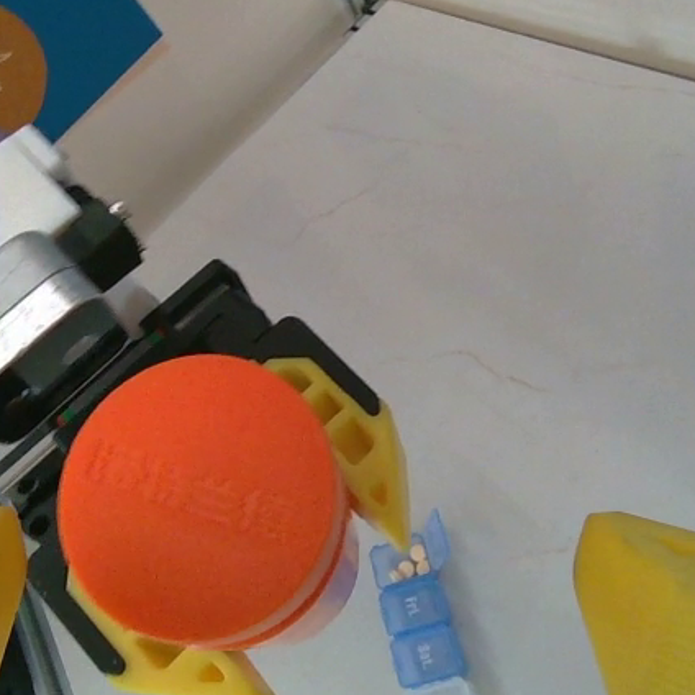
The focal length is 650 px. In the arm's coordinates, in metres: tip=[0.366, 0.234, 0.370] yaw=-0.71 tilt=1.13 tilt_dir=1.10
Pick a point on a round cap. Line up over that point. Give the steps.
Round cap: pixel (204, 510)
Spot straight below the gripper: (337, 561)
Gap right in the picture ≈ -0.019 m
Gap up in the picture ≈ 0.009 m
Picture right, in the arm's axes = (cos(yaw), sin(yaw)) = (cos(-0.71), sin(-0.71)) = (0.758, -0.652)
Picture up, in the arm's axes = (-sin(yaw), cos(yaw)) = (0.652, 0.758)
Move = gap right × picture right + gap up × picture up = -0.019 × (0.758, -0.652) + 0.009 × (0.652, 0.758) = (-0.009, 0.019) m
Goal = tip + move = (0.366, 0.234) + (-0.009, 0.019) = (0.357, 0.253) m
Length of the move = √((-0.009)² + 0.019²) = 0.021 m
Already lined up (within 0.02 m)? 0.021 ≥ 0.02, so no
